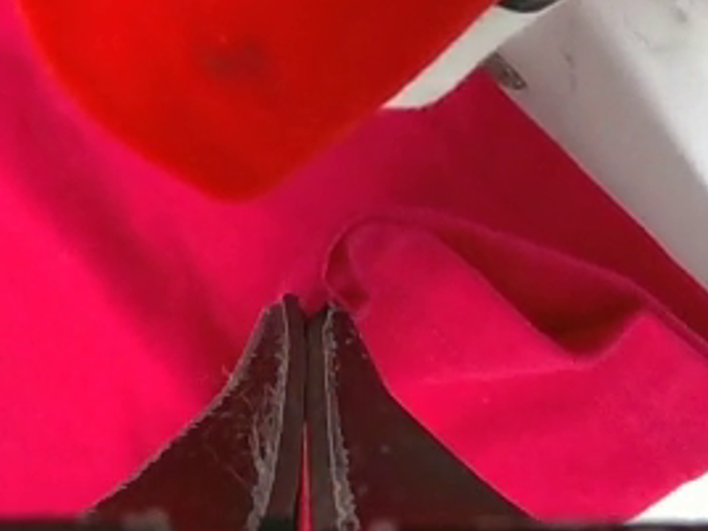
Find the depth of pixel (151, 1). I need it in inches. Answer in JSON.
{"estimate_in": 4.3}
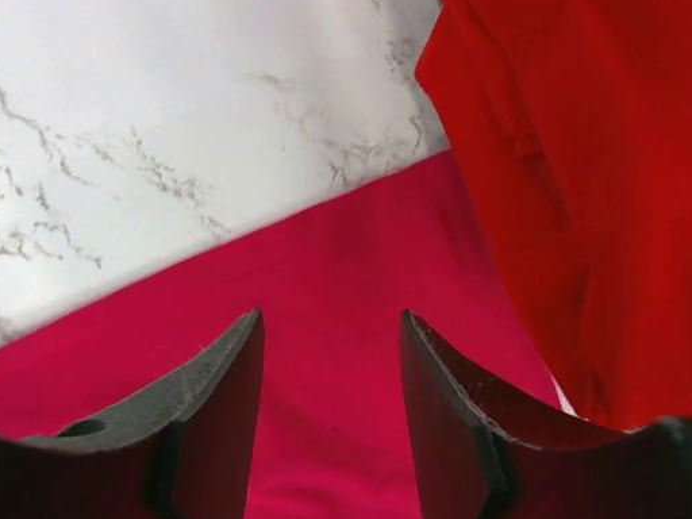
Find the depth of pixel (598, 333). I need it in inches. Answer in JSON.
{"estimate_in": 5.1}
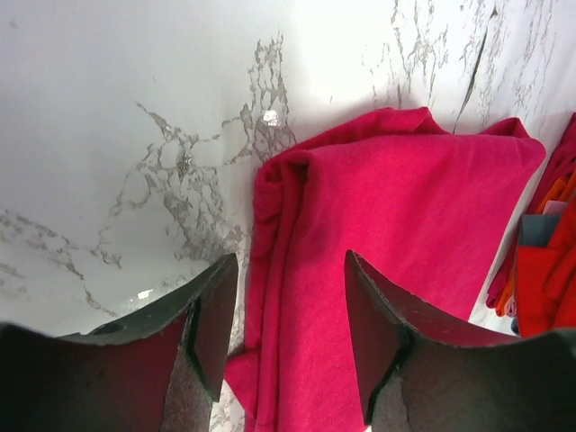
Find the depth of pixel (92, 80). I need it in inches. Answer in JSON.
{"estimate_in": 3.8}
